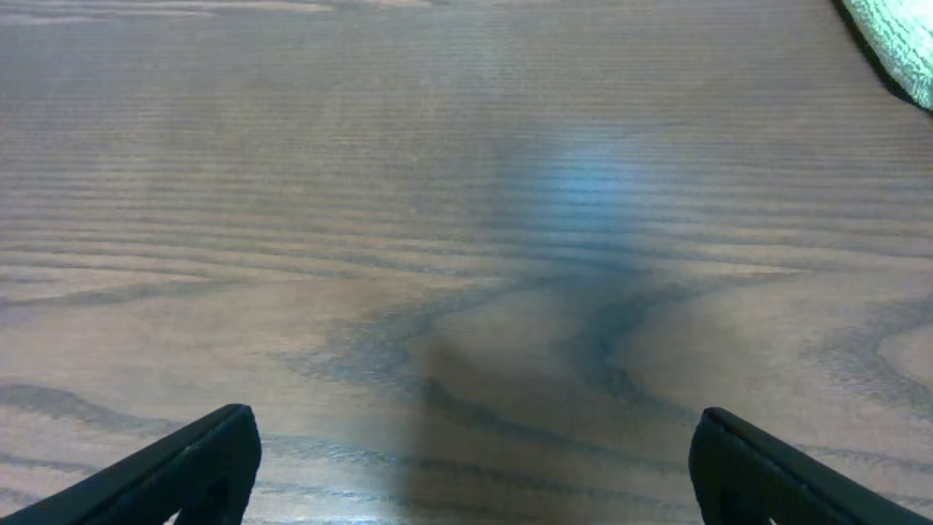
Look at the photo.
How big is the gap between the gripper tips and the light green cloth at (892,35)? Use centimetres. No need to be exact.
29 cm

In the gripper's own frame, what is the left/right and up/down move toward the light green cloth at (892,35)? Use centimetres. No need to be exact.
21 cm right / 7 cm up

